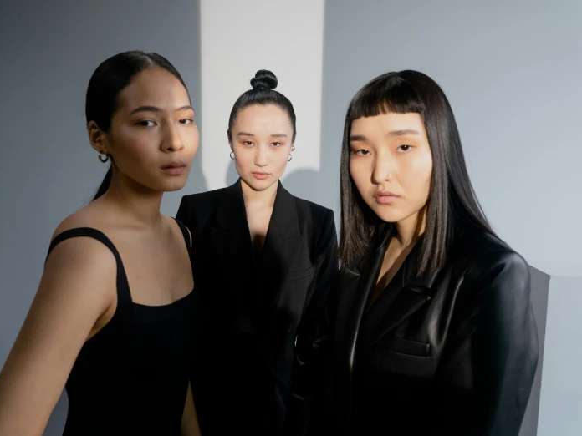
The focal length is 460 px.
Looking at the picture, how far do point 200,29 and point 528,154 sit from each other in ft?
5.36

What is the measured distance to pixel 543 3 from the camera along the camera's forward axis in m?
1.97

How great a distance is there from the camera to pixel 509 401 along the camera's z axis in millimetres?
759

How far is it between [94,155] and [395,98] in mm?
2098

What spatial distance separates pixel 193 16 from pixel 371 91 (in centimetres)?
170

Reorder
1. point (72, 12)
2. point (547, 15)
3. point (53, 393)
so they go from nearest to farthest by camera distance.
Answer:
point (53, 393), point (547, 15), point (72, 12)

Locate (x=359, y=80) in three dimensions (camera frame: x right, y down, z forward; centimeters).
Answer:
(32, -64, 215)

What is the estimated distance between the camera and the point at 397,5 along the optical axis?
208 cm

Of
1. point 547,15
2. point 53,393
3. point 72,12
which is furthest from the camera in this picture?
point 72,12

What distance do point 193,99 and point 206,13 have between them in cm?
42

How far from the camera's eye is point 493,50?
6.62 ft

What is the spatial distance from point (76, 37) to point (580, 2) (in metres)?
2.41

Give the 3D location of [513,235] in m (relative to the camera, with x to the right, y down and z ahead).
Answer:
(1.00, 0.08, 2.08)

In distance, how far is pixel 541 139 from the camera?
2.00 meters

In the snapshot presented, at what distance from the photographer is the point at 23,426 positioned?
2.17 feet

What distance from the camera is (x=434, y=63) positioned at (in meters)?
2.07

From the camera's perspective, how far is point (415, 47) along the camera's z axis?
208 cm

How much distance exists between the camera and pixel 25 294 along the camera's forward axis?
2713 mm

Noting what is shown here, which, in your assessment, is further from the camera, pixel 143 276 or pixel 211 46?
pixel 211 46

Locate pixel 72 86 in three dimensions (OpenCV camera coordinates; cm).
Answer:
(-120, -72, 250)

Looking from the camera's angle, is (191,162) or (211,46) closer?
(191,162)

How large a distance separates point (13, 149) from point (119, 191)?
2162 mm
